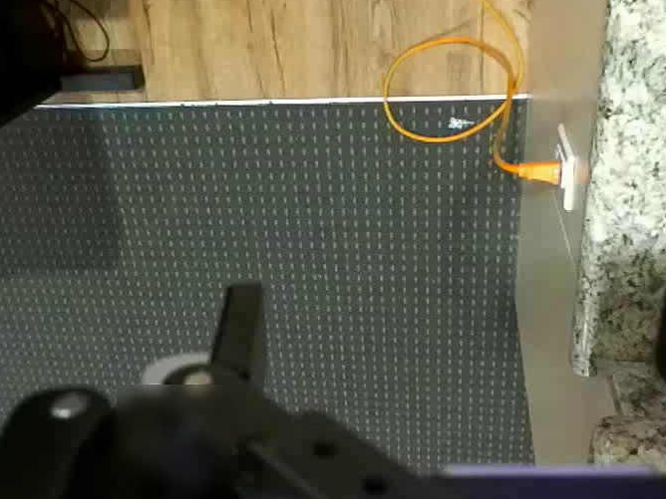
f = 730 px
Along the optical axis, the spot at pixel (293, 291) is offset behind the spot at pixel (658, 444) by 115 centimeters.
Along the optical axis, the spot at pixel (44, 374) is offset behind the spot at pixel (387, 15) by 58 centimeters.
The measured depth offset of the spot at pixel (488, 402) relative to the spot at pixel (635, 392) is 117 centimeters.
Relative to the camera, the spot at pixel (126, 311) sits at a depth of 181 centimeters.
